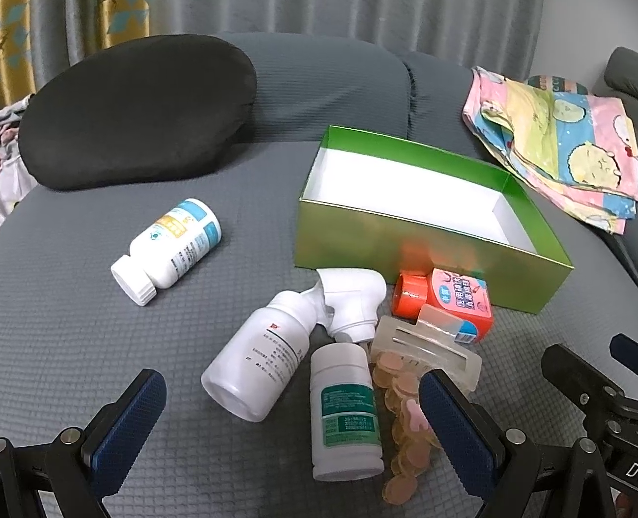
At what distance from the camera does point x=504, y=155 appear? 58.8 cm or so.
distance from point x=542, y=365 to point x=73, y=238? That's roughly 42.9 cm.
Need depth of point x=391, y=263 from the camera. Approximately 25.3 cm.
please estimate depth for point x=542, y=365 It's 11.7 cm away.
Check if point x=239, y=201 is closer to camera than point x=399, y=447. No
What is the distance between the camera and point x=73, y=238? It's about 26.4 cm away.
